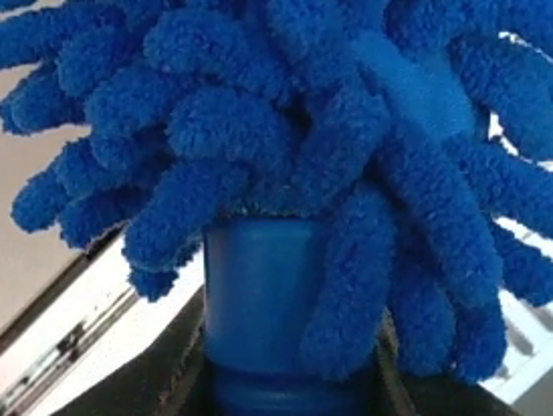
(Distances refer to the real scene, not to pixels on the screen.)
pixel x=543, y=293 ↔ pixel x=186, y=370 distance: 5 centimeters
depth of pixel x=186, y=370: 10 centimeters
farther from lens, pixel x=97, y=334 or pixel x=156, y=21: Pixel x=97, y=334
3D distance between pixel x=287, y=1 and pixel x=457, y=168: 3 centimeters
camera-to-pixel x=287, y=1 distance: 9 centimeters
